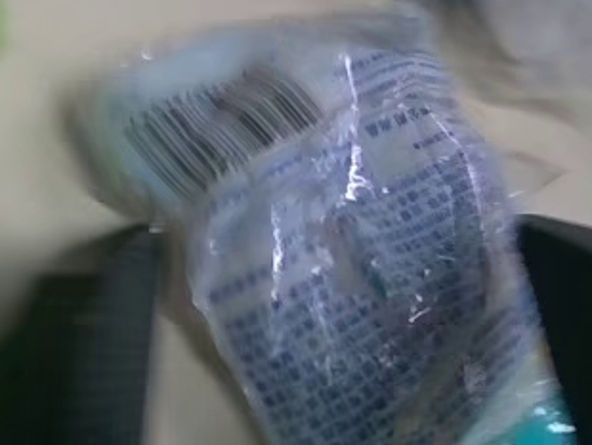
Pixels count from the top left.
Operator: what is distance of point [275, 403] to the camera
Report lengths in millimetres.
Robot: Approx. 100 mm.
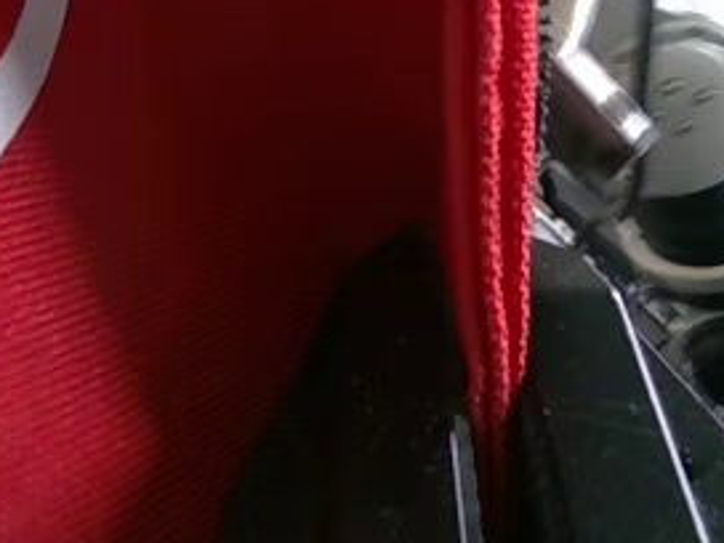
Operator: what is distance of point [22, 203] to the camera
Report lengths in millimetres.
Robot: Approx. 84 mm.
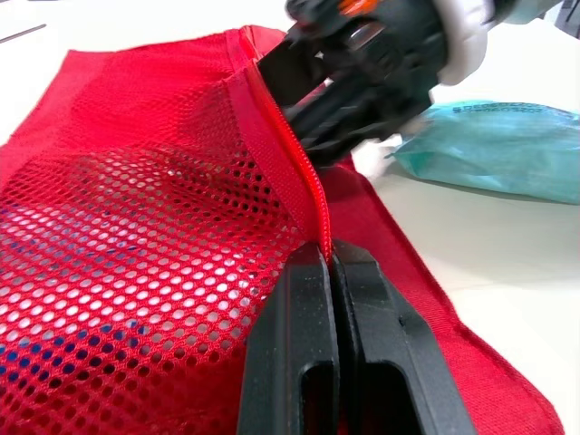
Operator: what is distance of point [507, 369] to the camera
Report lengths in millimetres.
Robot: Approx. 112 mm.
